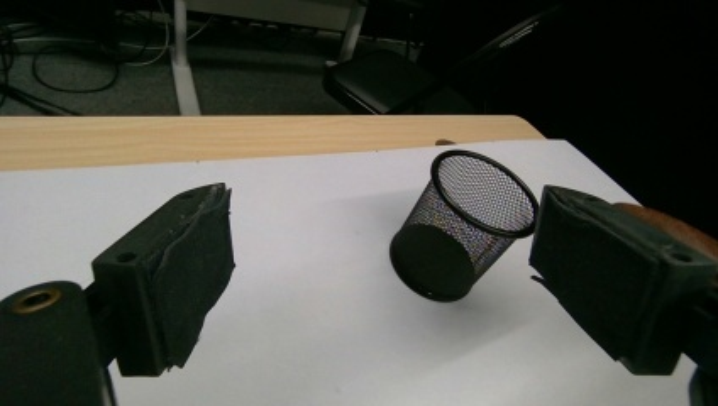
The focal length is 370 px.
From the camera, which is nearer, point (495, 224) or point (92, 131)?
point (495, 224)

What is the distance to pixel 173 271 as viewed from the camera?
7.2 centimetres

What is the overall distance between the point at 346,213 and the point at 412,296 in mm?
100

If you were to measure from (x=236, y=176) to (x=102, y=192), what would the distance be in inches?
4.16

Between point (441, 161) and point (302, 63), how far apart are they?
1.831 m

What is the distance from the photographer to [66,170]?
29.3 cm

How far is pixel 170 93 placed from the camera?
144.6cm

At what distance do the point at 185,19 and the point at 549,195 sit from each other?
1.669 meters

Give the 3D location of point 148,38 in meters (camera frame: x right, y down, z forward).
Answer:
(-0.958, -0.752, 1.660)

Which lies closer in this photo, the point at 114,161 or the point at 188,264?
the point at 188,264

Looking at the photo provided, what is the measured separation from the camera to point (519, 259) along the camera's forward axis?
1.262 feet

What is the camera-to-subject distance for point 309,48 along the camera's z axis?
2081 mm

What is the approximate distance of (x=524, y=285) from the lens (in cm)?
36.2

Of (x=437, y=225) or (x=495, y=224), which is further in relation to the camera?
(x=495, y=224)

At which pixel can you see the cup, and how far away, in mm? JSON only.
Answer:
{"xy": [464, 225], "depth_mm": 256}

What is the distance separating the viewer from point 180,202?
0.087 meters

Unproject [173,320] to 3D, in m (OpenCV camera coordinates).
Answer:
(-0.037, 0.023, 0.072)

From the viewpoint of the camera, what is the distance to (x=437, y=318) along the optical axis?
304 mm
